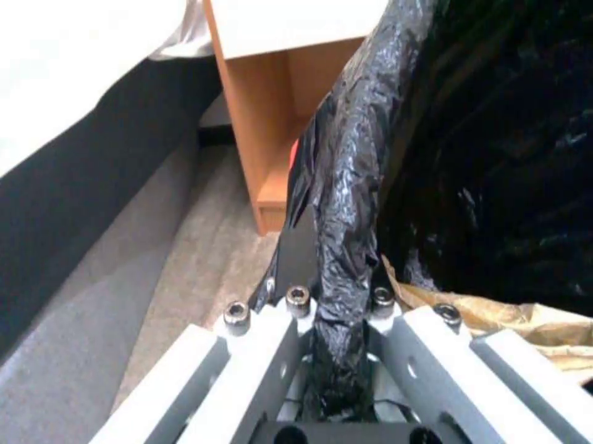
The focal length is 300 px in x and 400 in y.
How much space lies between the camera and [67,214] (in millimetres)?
324

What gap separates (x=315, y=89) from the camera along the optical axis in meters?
0.751

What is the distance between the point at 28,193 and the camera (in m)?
0.274

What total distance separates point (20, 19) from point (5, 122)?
0.059 m

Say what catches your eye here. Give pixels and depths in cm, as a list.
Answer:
- bin [494, 185]: 20.2 cm

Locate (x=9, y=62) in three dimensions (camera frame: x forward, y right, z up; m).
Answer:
(0.222, -0.215, 0.090)

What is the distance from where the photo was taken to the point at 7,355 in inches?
11.28

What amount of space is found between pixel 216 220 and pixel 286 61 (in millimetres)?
325

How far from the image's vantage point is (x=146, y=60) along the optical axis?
1.324 feet

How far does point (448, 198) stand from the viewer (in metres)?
0.213

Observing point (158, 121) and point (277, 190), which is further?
point (277, 190)

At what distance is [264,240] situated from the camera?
1.992ft

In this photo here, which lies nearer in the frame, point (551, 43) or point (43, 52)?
point (551, 43)

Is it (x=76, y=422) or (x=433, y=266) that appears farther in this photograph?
(x=76, y=422)

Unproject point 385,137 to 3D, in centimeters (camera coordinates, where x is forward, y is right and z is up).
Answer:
(9.5, 2.7, 2.1)

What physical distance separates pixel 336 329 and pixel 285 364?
1.6 centimetres

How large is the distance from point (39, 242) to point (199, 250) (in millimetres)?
332

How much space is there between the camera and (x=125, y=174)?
40.5cm
